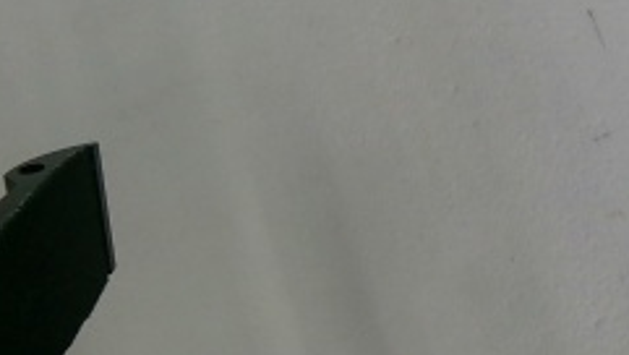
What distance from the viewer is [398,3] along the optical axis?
0.20 meters

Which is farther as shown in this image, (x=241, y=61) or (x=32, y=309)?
(x=241, y=61)

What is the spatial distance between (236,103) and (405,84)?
0.06 metres

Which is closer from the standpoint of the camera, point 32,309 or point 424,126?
point 32,309

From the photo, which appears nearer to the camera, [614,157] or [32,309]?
[32,309]

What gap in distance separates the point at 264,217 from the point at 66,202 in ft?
0.39

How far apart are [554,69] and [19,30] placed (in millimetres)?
197

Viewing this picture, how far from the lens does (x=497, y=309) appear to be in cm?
20.0

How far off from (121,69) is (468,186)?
13.2 centimetres

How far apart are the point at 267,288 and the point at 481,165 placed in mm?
87

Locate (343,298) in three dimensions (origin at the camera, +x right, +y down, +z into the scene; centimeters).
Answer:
(1.0, 4.2, 20.1)

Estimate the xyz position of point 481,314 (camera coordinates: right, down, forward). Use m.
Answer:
(0.057, 0.047, 0.200)

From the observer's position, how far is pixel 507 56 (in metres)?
0.20

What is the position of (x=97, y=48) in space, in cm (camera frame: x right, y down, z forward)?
(-8.0, -4.8, 20.6)

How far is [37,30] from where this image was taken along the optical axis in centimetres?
20.7

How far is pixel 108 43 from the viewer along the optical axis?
0.675 feet

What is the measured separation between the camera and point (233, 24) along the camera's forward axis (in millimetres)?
204

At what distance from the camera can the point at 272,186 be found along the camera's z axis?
0.20 metres

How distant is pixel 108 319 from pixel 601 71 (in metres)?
0.20

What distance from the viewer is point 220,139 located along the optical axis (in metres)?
0.20

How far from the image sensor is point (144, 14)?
205 mm
